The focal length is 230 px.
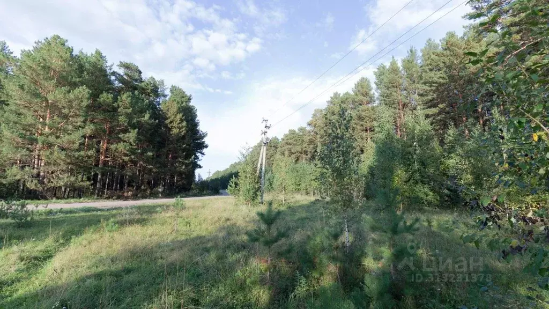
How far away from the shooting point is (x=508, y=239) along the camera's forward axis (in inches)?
53.9

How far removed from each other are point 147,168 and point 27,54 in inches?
535

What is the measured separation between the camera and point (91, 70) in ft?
65.8

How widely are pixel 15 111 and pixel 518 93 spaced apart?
1017 inches

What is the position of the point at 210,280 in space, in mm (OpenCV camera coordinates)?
(-1300, 2584, 4633)

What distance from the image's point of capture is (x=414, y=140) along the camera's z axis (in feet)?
48.5

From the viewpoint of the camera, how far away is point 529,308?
146 cm

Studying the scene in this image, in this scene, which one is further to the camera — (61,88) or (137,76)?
(137,76)

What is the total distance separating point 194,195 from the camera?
1218 inches

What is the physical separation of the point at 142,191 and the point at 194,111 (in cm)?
1465

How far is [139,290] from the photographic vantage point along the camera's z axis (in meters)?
4.13

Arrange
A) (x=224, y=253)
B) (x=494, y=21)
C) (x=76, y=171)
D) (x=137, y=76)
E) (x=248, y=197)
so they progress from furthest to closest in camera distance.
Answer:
(x=137, y=76)
(x=76, y=171)
(x=248, y=197)
(x=224, y=253)
(x=494, y=21)

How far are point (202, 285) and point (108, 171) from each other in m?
22.4

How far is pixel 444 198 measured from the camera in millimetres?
14406

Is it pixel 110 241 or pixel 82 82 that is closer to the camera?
pixel 110 241

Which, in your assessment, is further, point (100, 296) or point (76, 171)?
point (76, 171)

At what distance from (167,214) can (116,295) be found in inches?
279

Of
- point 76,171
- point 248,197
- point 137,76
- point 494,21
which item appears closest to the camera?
point 494,21

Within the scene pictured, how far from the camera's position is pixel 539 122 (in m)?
1.23

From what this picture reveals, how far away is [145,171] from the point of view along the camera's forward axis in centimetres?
2631

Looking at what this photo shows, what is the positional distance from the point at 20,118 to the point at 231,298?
68.7 ft

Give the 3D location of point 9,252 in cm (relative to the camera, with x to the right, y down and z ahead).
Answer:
(-620, 229, 529)

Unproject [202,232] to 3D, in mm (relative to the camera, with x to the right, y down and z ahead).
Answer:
(-2616, 2851, 8273)
